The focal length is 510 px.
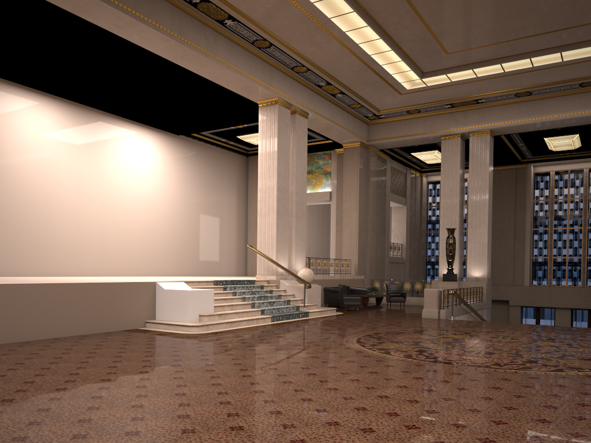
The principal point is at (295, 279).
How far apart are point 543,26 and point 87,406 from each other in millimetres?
13698

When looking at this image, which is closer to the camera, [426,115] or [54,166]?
[54,166]

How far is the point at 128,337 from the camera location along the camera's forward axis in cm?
921

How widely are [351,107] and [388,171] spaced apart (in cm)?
485

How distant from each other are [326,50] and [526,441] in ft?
41.6

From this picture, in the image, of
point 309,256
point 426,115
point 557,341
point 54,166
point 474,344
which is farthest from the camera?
point 309,256

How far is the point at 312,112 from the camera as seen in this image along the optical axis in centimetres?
1659

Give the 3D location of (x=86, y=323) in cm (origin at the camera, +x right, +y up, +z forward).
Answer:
(-391, -82, 950)

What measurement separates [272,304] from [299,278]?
1.16 metres

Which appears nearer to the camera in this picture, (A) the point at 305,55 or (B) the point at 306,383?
(B) the point at 306,383

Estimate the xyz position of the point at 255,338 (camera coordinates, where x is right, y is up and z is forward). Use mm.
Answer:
(-727, -1071, 9222)

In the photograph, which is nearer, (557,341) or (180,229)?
(557,341)

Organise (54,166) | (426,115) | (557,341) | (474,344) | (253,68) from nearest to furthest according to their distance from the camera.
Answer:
(474,344)
(557,341)
(253,68)
(54,166)
(426,115)

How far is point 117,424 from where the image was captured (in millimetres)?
4034

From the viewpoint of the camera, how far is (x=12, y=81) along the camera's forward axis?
14008 mm

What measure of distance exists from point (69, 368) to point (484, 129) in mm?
16396

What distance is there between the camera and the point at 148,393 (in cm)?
508

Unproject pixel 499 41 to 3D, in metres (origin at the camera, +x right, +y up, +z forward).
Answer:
(5.45, 6.36, 13.57)

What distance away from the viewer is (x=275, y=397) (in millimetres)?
4966

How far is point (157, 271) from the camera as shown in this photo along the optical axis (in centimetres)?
1865

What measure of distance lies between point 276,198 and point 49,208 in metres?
6.71

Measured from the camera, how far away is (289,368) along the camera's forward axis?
21.1 ft

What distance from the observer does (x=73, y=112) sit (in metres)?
15.6
